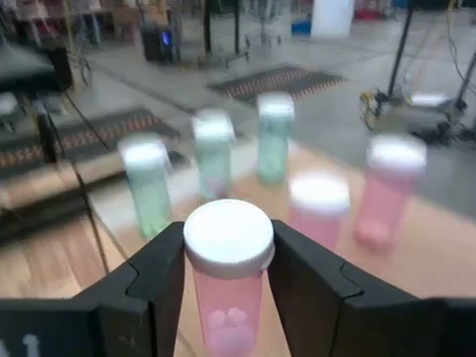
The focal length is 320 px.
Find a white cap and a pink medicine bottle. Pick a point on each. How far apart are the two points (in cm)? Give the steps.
White cap: pixel (228, 231), depth ≈ 9.1 cm
Pink medicine bottle: pixel (396, 155), depth ≈ 17.0 cm
Offset across the image ≈ 10.2 cm
Depth offset = 17.0 - 9.1 = 7.9 cm
Total distance = √(offset across the image² + depth offset²) = √(10.2² + 7.9²) = 12.9 cm
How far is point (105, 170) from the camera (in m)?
0.570
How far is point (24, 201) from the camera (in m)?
0.498
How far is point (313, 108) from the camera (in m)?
2.910
